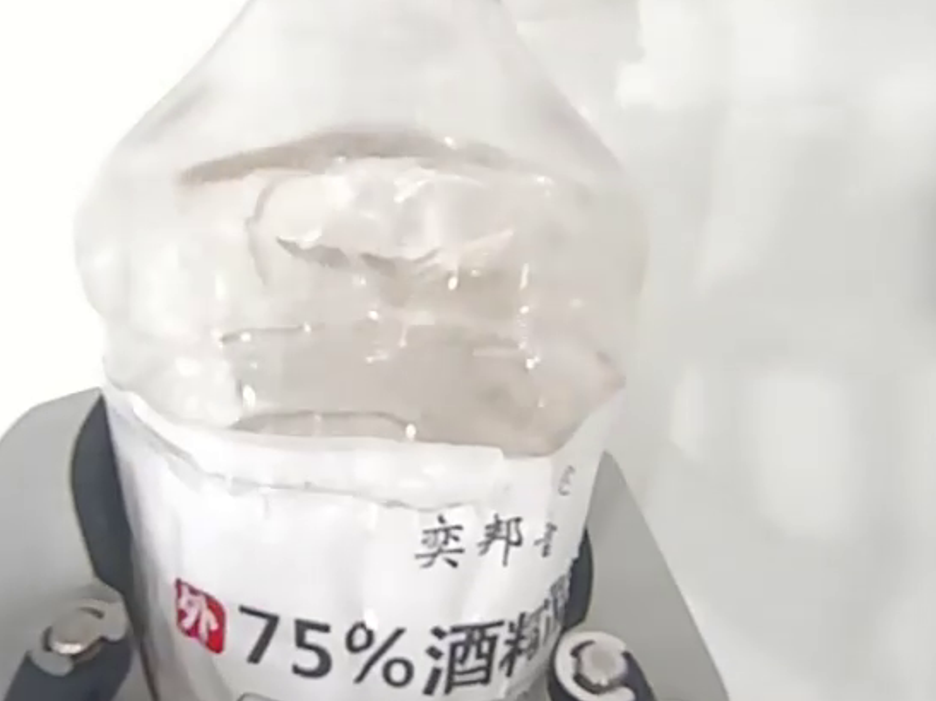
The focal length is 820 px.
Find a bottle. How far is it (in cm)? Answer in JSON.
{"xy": [360, 264], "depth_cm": 7.8}
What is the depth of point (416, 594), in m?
0.085
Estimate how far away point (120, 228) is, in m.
0.084
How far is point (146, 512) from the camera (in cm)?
9.3
